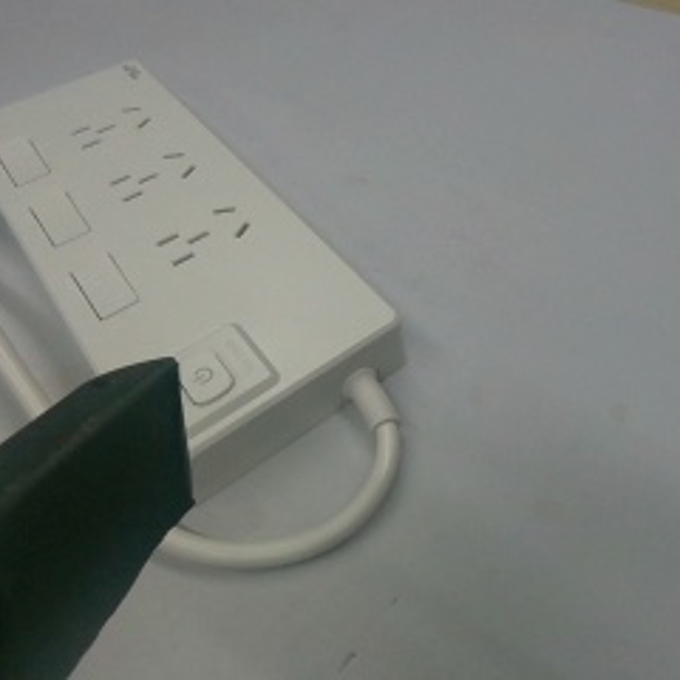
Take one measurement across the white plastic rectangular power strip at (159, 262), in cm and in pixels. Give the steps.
True size ≈ 8.6 cm
Edges: (72, 333), (259, 182)
Size in pixels = sqrt((259 - 72)^2 + (333 - 182)^2) = 240 px
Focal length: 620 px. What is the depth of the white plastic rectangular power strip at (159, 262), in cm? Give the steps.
Depth = focal length * true size / size in pixels = 620 * 8.6 / 240 = 22.2 cm
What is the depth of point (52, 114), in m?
0.269
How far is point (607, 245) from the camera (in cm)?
24.7
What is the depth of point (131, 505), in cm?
7.6
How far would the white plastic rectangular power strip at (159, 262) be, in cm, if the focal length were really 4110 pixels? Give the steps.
Depth = focal length * true size / size in pixels = 4110 * 8.6 / 240 = 147.3 cm
